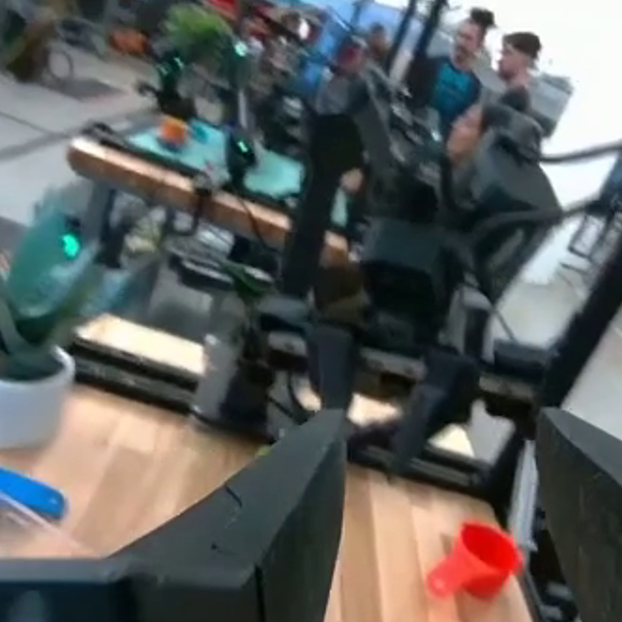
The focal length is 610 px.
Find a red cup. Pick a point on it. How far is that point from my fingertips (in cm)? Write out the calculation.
Where the fingertips would meet: at (449, 439), depth: about 11.0 cm
Red cup: at (484, 561), depth: about 69.5 cm
Forward = object depth - fingertip depth = 69.5 - 11.0 = 58.5 cm
Right of the fingertips: about 9.4 cm
Down from the fingertips: about 24.2 cm
Distance = sqrt(forward^2 + right^2 + down^2) = sqrt(58.5^2 + 9.4^2 + 24.2^2) = 64.0 cm
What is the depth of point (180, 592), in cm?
4.0
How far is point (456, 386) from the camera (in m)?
0.359
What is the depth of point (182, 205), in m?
1.701
